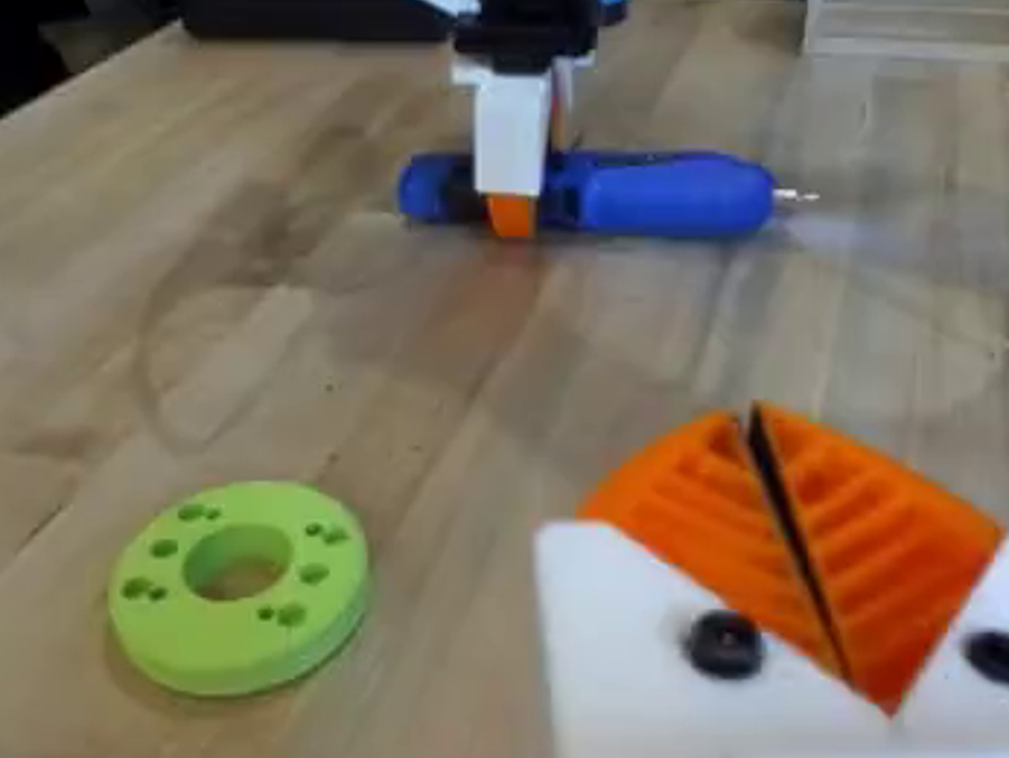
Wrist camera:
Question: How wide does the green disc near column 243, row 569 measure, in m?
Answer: about 0.086m

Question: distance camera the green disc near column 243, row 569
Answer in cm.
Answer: about 38.8cm

